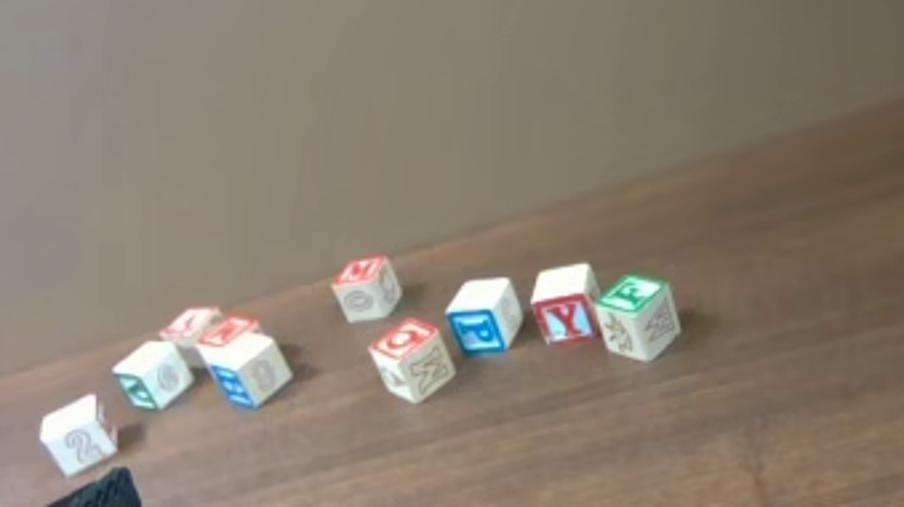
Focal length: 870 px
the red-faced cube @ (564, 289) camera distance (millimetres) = 463
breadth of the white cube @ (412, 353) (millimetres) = 38
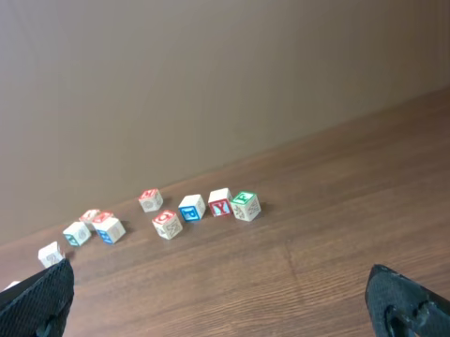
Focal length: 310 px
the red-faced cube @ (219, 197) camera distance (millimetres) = 465
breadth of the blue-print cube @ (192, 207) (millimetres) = 40
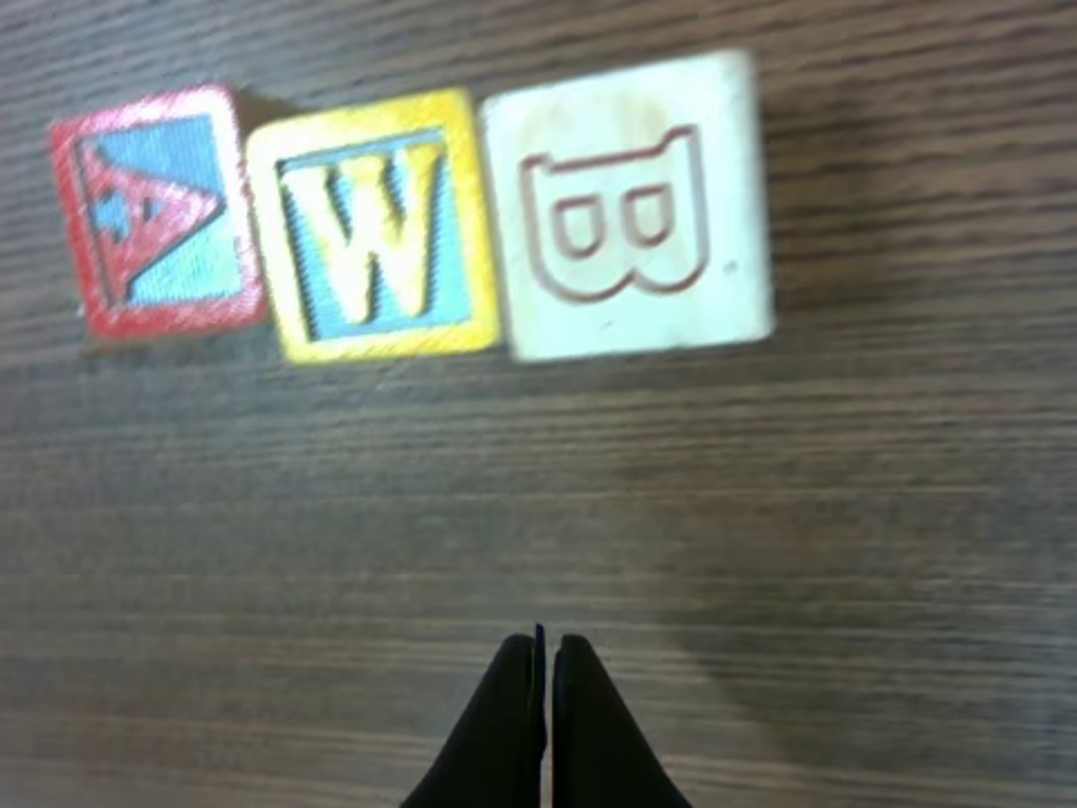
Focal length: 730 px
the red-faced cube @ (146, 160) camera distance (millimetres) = 93
